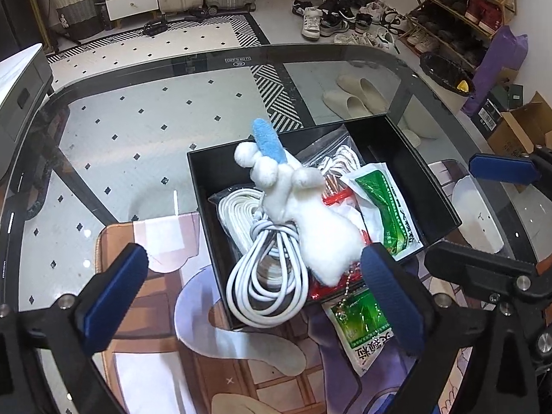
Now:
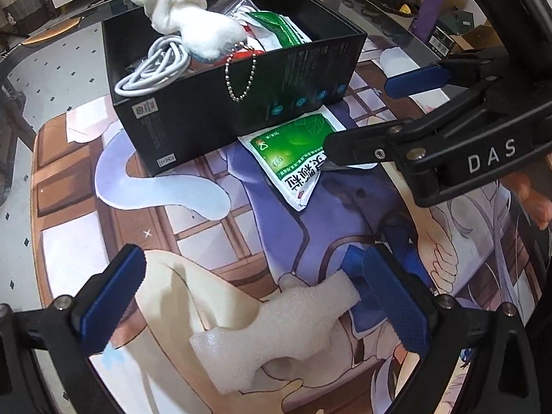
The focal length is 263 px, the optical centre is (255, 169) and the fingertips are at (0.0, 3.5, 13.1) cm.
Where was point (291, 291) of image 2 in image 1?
out of view
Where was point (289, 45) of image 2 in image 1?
[393, 234]
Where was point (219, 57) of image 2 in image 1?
[338, 283]
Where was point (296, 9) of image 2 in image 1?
[394, 154]
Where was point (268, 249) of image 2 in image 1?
[329, 398]
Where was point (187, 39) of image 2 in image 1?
[307, 250]
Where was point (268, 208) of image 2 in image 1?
[335, 367]
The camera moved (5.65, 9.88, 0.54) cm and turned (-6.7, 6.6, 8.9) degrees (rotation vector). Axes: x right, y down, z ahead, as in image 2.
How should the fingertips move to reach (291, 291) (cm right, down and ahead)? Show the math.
Match in image 1: out of view, so can't triangulate
Depth ~ 12.6 cm
Right of the camera ~ 1.9 cm
Down from the camera ~ 6.4 cm
Offset = (right, down, depth) - fingertips = (1.9, 6.4, 12.6) - (0.0, 3.5, 13.1) = (1.9, 2.9, -0.5) cm
Between the fingers? no
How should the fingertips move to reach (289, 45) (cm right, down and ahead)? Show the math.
Match in image 1: (393, 234)
Lens distortion: too large to triangulate
Depth ~ 17.8 cm
Right of the camera ~ 2.5 cm
Down from the camera ~ -9.2 cm
Offset = (right, down, depth) - fingertips = (2.5, -9.2, 17.8) - (0.0, 3.5, 13.1) = (2.5, -12.7, 4.7) cm
Between the fingers? no
